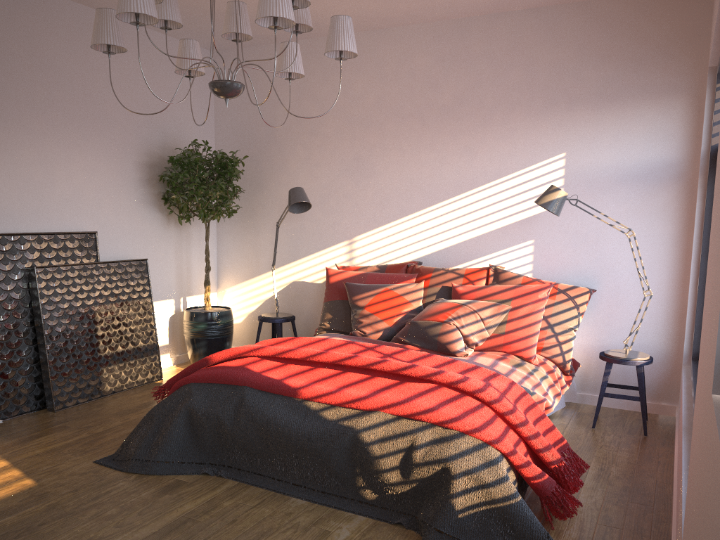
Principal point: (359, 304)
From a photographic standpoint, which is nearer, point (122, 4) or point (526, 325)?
point (122, 4)

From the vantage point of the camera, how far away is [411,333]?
4172 mm

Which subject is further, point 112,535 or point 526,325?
point 526,325

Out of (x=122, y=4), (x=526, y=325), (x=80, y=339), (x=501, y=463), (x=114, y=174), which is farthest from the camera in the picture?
(x=114, y=174)

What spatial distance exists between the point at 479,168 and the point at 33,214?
3.31 metres

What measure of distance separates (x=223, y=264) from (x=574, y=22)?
372cm

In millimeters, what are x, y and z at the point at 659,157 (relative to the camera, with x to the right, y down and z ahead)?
(2069, -1015, 4296)

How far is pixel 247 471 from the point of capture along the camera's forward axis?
10.8ft

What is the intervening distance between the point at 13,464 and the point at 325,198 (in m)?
3.22

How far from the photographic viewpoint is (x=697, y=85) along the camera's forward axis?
13.6 feet

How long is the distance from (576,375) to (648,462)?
1.19m

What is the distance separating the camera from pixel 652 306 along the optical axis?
4429 millimetres

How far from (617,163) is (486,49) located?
1.32 m

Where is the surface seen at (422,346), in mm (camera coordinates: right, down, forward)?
(412, 275, 4072)

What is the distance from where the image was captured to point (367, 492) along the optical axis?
2959 mm

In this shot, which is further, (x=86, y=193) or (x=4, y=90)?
(x=86, y=193)

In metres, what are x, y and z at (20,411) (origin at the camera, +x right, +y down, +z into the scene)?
(-2.32, 0.74, 4.26)

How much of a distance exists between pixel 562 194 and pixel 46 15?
3.78m

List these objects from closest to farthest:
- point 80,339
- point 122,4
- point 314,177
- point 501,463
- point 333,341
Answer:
point 122,4, point 501,463, point 333,341, point 80,339, point 314,177

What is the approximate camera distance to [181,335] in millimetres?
5821

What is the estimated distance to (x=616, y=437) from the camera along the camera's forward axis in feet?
13.1

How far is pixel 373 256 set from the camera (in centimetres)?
539

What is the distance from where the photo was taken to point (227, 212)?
5.39 m
